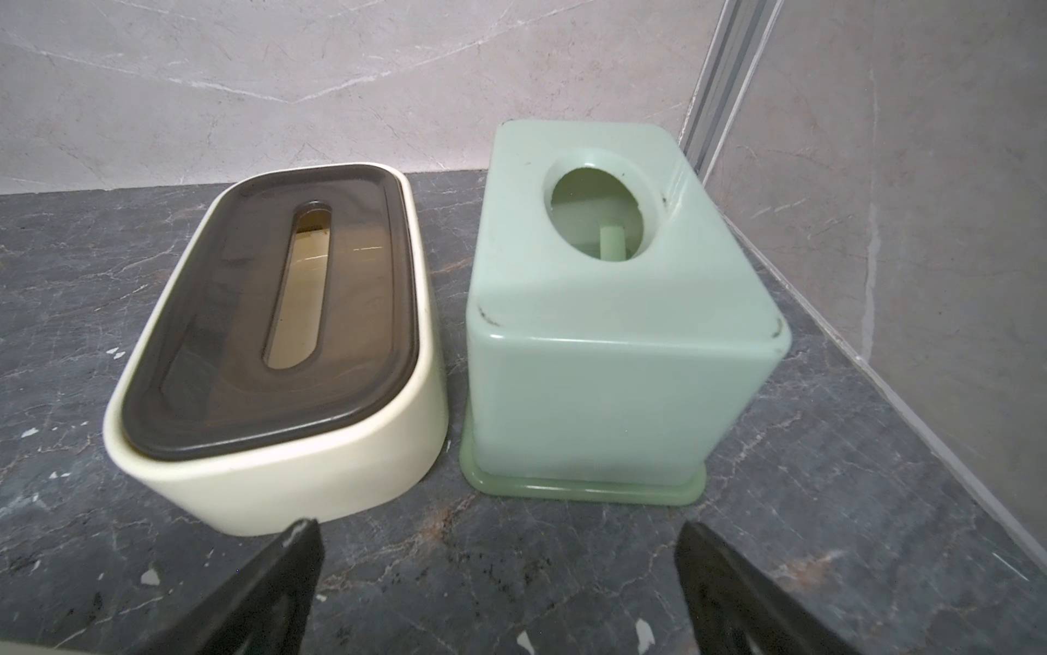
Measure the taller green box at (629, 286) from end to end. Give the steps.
Real size ≈ 20.1 cm
Opposite edges: (618, 502), (639, 124)
Size in pixels = √((639 − 618)² + (502 − 124)²) = 379 px
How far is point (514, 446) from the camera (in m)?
0.157
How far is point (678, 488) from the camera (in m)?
0.179
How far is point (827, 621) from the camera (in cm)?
15.1
